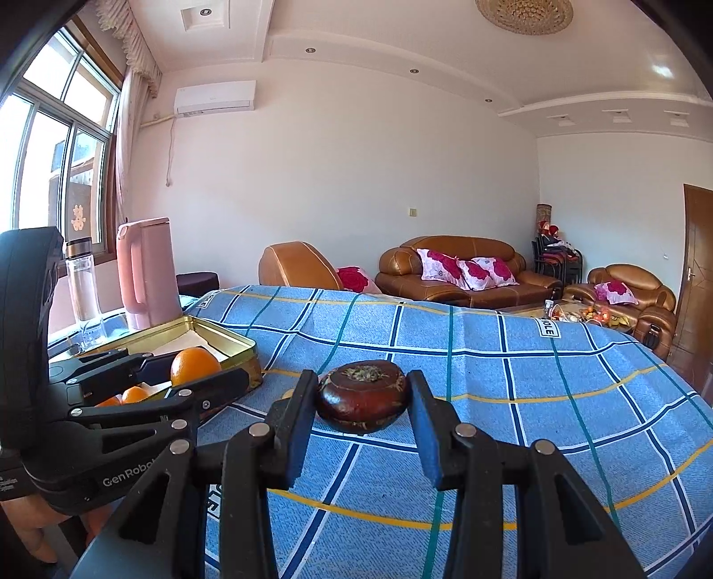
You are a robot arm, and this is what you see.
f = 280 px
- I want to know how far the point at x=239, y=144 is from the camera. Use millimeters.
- Around 2029 millimeters.
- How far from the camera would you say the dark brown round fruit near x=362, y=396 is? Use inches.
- Around 3.8 inches.
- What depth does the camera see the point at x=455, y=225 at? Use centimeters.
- The depth is 305.6 centimeters.
